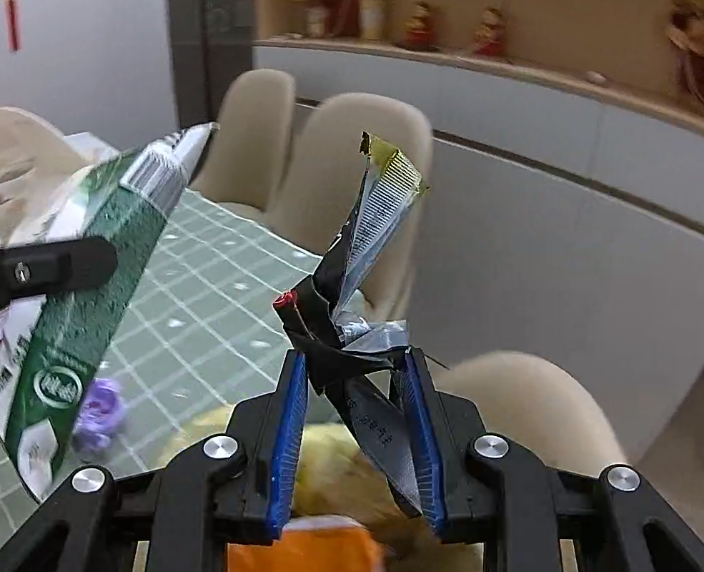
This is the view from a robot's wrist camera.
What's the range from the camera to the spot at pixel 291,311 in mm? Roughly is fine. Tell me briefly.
Approximately 132 millimeters.
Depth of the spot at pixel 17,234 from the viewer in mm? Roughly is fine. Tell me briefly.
Estimated at 614 millimeters.
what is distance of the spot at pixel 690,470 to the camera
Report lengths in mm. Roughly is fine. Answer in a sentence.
It's 996 millimeters away.
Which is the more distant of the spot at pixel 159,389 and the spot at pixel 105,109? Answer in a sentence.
My answer is the spot at pixel 105,109.
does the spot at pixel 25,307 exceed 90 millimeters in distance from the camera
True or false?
true
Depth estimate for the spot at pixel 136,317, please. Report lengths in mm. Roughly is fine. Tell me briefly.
Around 486 millimeters.
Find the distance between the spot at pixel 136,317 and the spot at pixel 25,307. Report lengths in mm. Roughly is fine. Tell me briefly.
Around 367 millimeters, point to point.
